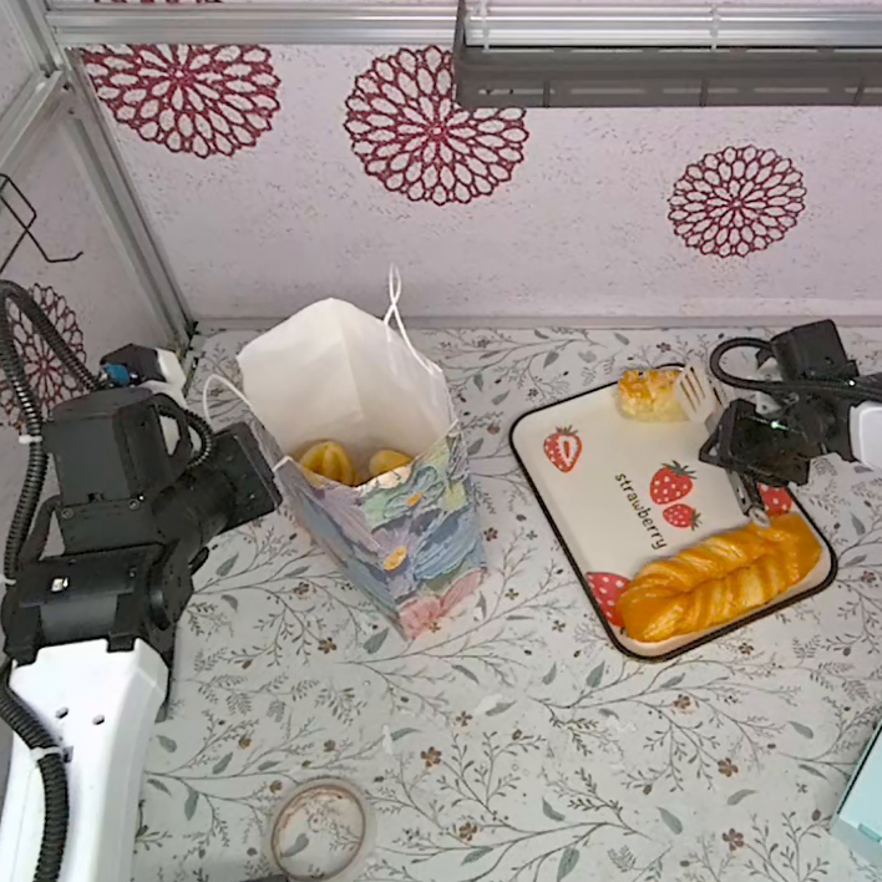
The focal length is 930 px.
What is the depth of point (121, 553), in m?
0.51
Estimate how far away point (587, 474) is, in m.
1.09
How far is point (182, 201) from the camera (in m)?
1.13
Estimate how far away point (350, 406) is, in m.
1.00
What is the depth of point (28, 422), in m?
0.52
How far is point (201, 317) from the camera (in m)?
1.27
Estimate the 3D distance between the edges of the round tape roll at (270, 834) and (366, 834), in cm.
8.8
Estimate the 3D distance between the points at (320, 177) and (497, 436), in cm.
37.5
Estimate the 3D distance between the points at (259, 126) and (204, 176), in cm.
10.7
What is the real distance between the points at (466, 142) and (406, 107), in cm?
7.8
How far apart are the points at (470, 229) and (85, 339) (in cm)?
46.6
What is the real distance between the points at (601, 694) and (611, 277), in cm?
56.1
